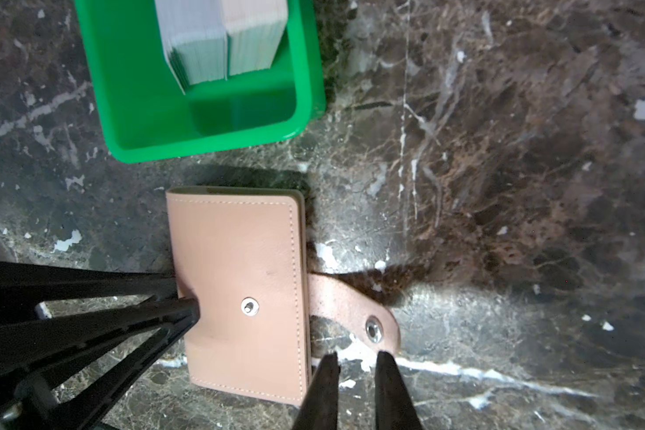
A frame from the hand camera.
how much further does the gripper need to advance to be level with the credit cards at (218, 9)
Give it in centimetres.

5.2 centimetres

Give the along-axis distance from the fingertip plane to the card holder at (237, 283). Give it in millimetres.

53 millimetres

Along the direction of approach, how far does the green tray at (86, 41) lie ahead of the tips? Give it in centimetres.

7.4 centimetres

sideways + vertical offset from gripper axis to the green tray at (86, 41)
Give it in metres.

0.107 metres left; 0.088 metres up

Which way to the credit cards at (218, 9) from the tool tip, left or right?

left

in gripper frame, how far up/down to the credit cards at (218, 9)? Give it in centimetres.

9.6 centimetres up

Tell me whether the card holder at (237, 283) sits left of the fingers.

yes

